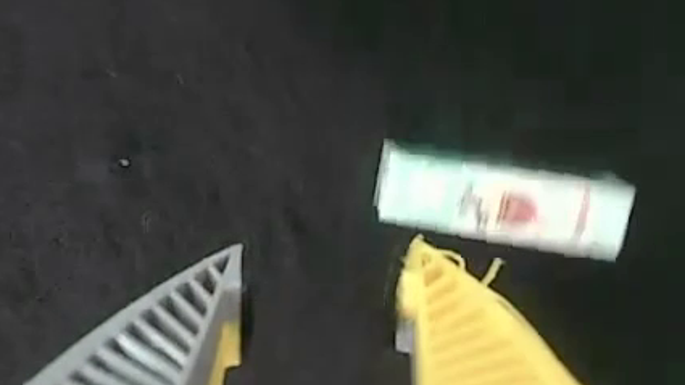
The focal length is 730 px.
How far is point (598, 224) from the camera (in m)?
0.201
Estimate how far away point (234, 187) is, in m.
0.201
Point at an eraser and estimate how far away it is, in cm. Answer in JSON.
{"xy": [503, 198], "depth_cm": 20.0}
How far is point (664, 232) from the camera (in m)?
0.201
